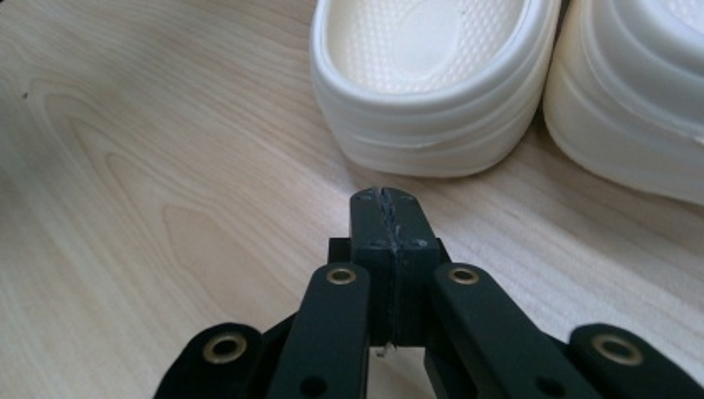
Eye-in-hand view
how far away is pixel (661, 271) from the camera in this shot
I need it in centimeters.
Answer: 11.2 cm
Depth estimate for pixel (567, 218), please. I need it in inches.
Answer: 5.0 in
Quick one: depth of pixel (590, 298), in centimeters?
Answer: 11.3 cm
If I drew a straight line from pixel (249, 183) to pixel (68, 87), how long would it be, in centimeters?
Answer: 16.8 cm
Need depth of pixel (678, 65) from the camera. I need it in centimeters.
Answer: 8.4 cm
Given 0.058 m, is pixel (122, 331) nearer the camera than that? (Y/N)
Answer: N
